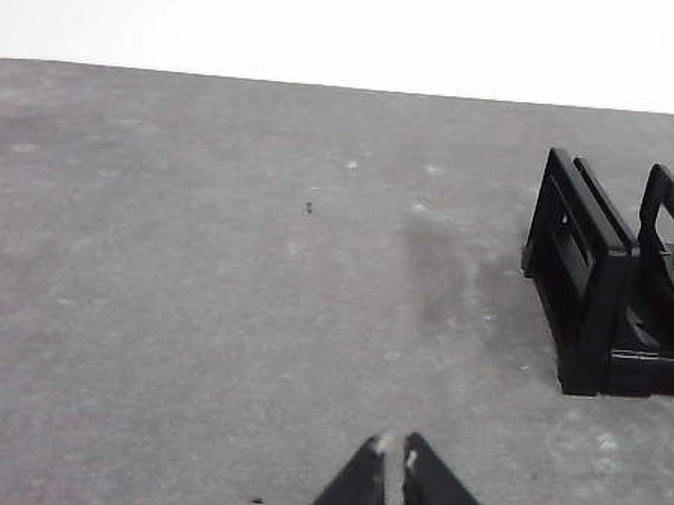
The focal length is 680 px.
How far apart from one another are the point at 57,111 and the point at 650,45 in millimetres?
563

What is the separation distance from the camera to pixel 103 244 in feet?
1.361

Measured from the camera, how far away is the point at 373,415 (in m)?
0.296

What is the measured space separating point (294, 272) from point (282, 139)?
214mm

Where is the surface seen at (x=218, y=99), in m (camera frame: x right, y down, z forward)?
(-0.108, -0.141, 0.657)

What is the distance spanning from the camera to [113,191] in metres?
0.476

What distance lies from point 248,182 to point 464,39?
0.316m

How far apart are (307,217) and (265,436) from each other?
20.3 centimetres

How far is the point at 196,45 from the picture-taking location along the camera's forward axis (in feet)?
2.330

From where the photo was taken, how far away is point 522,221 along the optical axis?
474 millimetres

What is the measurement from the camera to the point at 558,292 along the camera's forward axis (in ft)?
1.153

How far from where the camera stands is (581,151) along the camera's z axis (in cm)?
60.5

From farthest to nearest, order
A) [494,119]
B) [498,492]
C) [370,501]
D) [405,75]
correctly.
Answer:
[405,75] → [494,119] → [498,492] → [370,501]

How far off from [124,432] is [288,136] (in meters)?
0.354

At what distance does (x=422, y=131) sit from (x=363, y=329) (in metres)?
0.313

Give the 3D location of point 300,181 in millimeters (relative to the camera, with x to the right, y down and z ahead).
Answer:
(-27, -52, 510)

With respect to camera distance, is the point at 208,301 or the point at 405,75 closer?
the point at 208,301

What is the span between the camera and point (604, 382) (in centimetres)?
31.2

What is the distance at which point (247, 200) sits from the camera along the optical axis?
0.477 metres

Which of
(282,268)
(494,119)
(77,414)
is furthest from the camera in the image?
(494,119)

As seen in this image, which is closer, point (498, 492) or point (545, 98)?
point (498, 492)

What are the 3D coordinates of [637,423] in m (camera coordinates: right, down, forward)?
(0.137, 0.078, 0.299)

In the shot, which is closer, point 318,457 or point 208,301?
point 318,457
